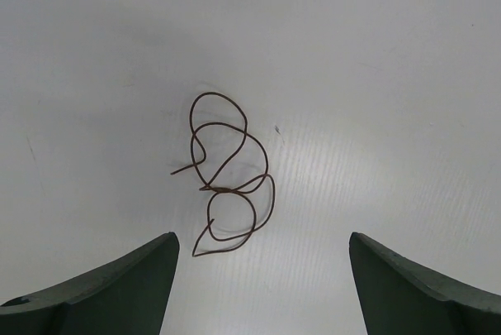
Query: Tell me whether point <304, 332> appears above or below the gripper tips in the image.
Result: below
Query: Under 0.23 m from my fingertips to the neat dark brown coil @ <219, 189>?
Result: yep
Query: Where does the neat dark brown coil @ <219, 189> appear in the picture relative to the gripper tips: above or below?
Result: above
